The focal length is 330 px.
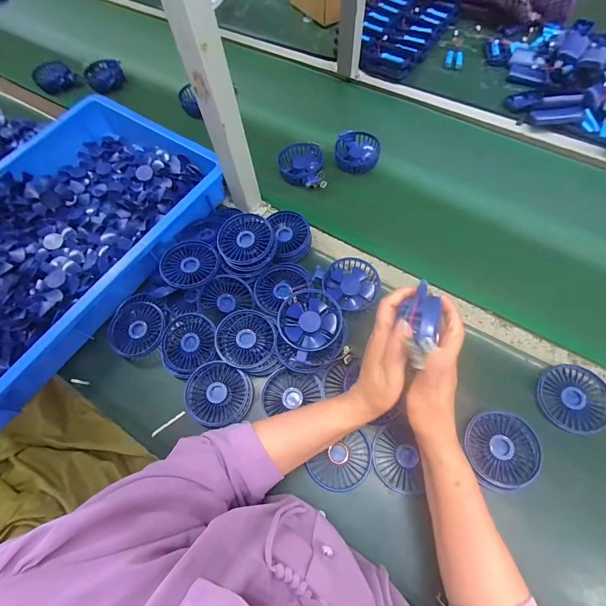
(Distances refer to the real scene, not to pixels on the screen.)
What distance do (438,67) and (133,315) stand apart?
2.732 feet

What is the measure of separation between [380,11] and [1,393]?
3.454 feet

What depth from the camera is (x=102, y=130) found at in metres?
0.655

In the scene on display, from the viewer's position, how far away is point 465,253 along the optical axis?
688 millimetres

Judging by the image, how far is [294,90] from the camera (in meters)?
0.801

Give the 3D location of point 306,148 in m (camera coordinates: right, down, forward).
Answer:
(0.006, -0.295, 0.640)

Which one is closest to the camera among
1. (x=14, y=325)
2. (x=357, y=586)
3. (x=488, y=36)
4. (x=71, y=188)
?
(x=357, y=586)

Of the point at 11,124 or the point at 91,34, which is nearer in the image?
the point at 11,124

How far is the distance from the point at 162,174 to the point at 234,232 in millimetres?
220

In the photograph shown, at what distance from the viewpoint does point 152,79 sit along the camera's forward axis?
1.207m

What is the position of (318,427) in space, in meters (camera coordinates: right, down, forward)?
(0.016, 0.138, 0.362)

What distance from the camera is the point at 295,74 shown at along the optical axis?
2.603ft

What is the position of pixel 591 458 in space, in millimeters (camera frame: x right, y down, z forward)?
(367, 199, 422)

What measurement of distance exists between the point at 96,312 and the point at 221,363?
0.680 feet

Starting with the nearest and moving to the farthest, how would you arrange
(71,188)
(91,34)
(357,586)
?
(357,586) < (71,188) < (91,34)

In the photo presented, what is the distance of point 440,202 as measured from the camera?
688 millimetres

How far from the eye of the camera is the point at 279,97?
2.619ft

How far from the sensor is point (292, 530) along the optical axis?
32.5 centimetres

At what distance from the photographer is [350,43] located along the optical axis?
0.705 m

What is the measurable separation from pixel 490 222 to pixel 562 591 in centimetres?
56.6

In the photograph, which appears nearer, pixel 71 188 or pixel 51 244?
pixel 51 244

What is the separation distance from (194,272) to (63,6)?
3.827ft
